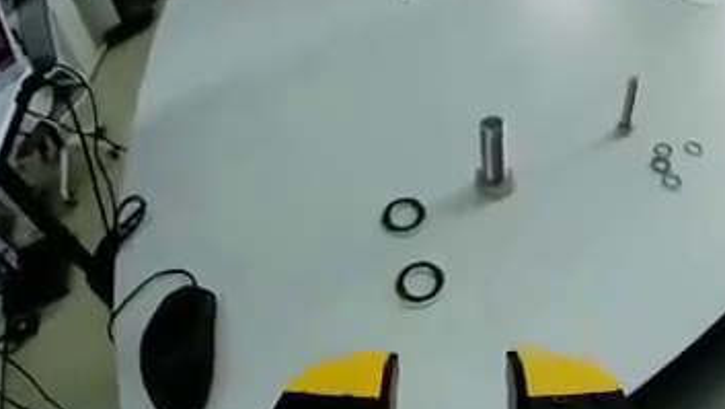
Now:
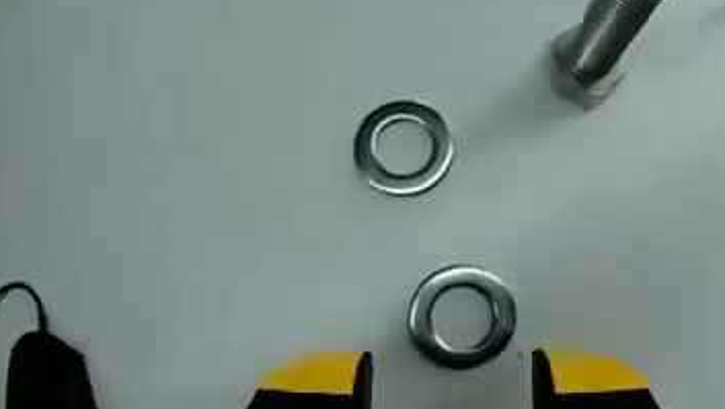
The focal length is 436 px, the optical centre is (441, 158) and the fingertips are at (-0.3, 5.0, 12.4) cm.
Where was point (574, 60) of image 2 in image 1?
[485, 174]
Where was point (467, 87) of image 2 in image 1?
[437, 188]
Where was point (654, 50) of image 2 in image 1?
[543, 171]
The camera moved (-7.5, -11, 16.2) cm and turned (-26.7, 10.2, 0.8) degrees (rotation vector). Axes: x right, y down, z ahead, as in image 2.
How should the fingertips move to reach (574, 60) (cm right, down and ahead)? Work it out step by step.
In image 1: (485, 174)
Lens distortion: small
Without the rotation = (485, 174) rotated by (26.7, -10.2, -0.8) degrees = (405, -42)
Disparity in x = 405 - 574 = -169 px
Pixels from centre = 405 - 441 = -36 px
Depth = (focal length * move right - pixels from centre * move ahead) / disparity = (436 * (-7.5) - (-36) * 16.2) / (-169) = (-3270 - (-583.2)) / (-169) = -2686.8 / (-169) = 15.9 cm
Right of the camera ~ 5.1 cm
Down from the camera ~ -3.8 cm
From the fingertips = (right, down, depth) - fingertips = (5.1, -3.8, 15.9) - (-0.3, 5.0, 12.4) = (5.4, -8.8, 3.5) cm
Is that point where the fingertips would close? no
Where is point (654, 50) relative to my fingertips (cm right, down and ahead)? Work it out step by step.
In image 1: (543, 171)
Lens distortion: too large to triangulate
Estimated depth ~ 18.0 cm
Right of the camera ~ 9.9 cm
Down from the camera ~ -5.0 cm
From the fingertips = (right, down, depth) - fingertips = (9.9, -5.0, 18.0) - (-0.3, 5.0, 12.4) = (10.2, -10.0, 5.6) cm
Is that point where the fingertips would close? no
